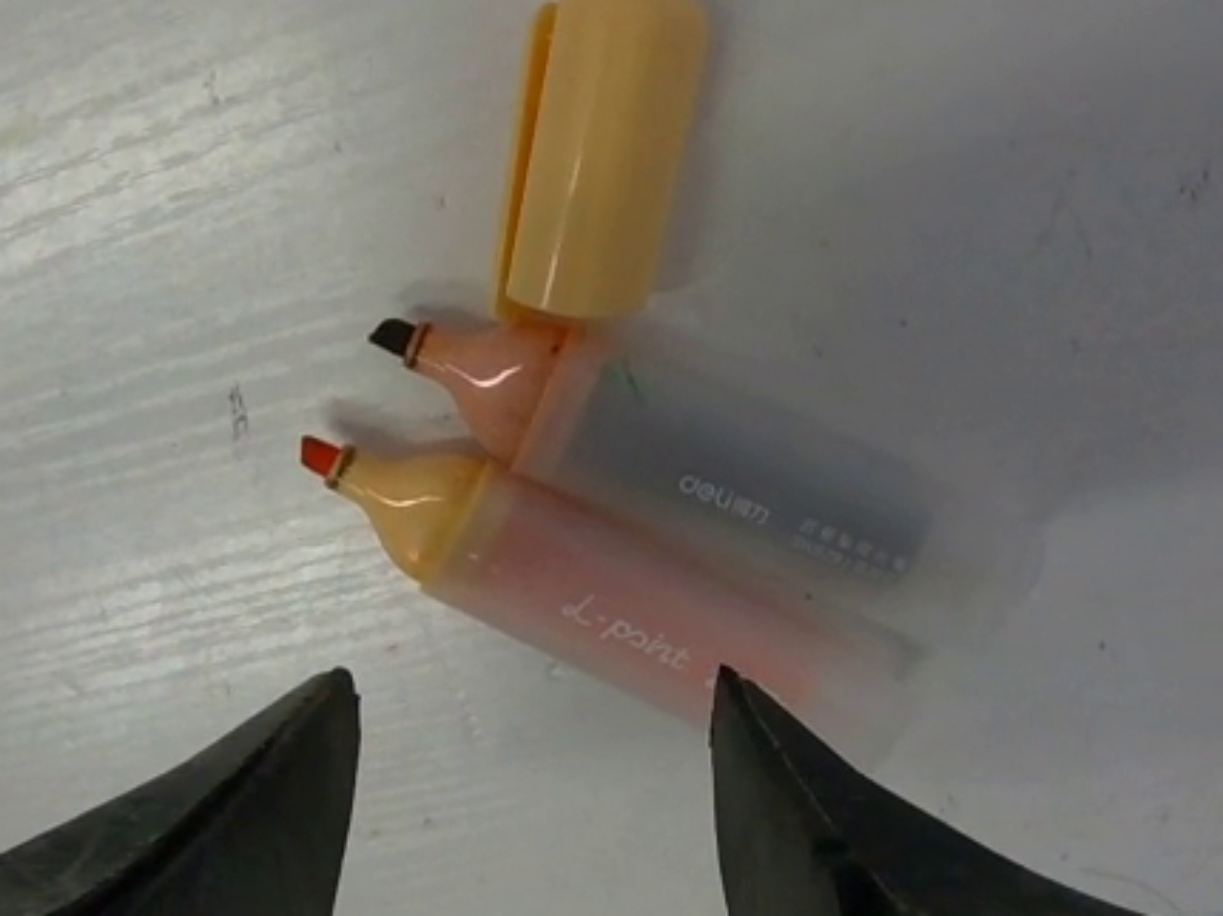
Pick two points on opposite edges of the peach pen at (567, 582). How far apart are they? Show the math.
Physical size ≈ 10.6 cm
Opposite edges: (309, 469), (893, 725)
Apparent size = √((893 - 309)² + (725 - 469)²) = 638 px
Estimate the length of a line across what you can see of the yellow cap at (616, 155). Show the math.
Physical size ≈ 2.1 cm
Opposite edges: (517, 136), (679, 168)
Apparent size = √((679 - 517)² + (168 - 136)²) = 165 px
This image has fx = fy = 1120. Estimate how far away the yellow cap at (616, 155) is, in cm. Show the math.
Depth = focal length × physical size / apparent size = 1120 × 2.1 / 165 = 14.3 cm
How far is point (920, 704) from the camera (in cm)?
18.9
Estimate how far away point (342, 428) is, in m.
0.173
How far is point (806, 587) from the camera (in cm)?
17.6
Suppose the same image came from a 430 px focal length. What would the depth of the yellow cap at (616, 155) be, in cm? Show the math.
Depth = focal length × physical size / apparent size = 430 × 2.1 / 165 = 5.5 cm
